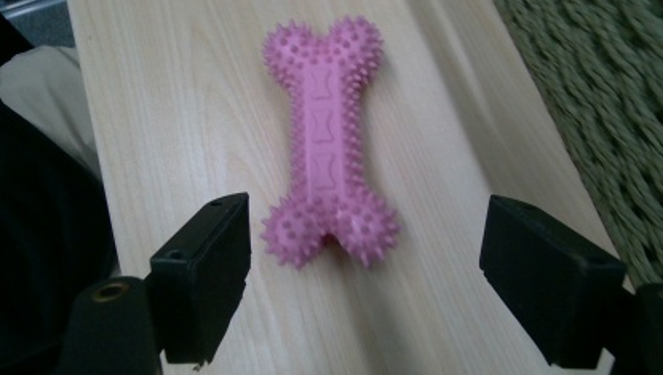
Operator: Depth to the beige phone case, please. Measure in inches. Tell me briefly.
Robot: I don't see any beige phone case in this image.
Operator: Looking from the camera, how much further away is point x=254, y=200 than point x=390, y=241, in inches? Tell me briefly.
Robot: Depth difference is 1.4 in.
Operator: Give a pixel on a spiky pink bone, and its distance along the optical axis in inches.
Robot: x=328, y=144, 6.0 in
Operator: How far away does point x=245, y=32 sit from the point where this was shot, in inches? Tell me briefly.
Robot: The camera is 7.9 in from point x=245, y=32.
